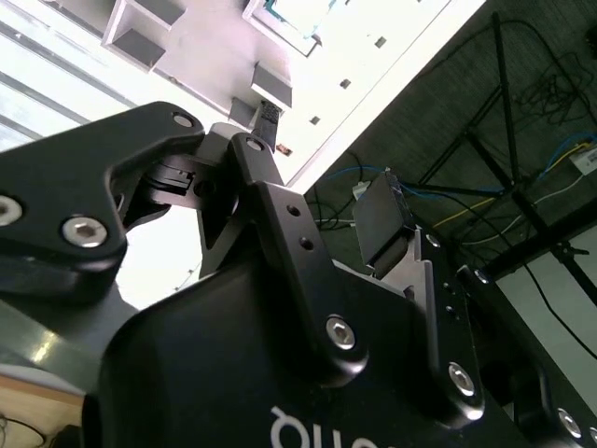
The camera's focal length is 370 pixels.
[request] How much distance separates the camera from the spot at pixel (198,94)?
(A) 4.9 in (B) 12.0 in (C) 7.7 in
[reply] (B) 12.0 in
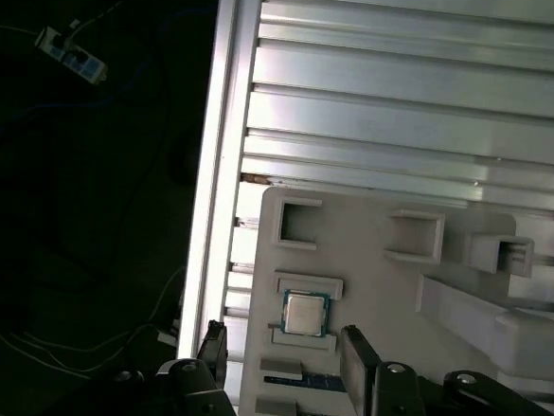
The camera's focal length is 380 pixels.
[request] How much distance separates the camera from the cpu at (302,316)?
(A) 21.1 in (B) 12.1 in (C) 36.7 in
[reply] (B) 12.1 in
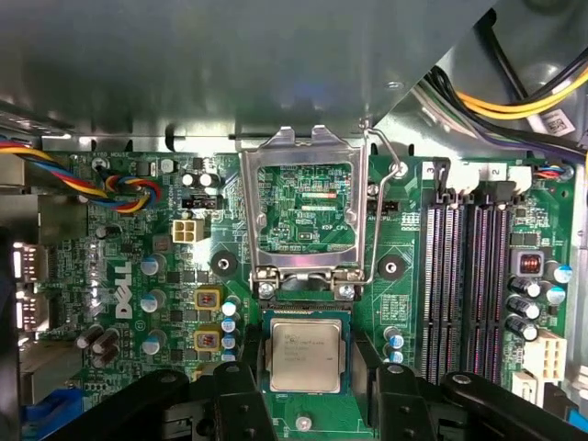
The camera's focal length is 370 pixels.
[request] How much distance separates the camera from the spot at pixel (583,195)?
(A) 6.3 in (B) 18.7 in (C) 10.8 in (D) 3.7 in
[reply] (A) 6.3 in
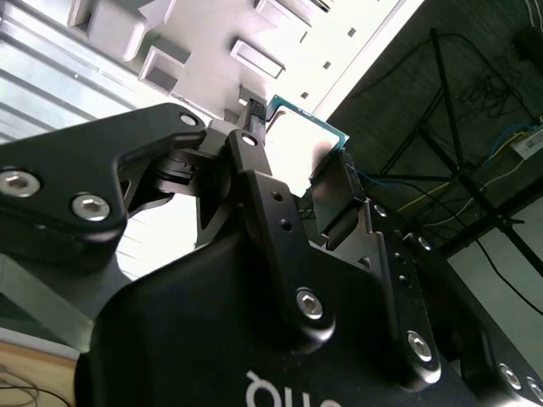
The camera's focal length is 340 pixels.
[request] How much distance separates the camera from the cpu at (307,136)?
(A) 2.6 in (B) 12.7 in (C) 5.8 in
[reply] (C) 5.8 in
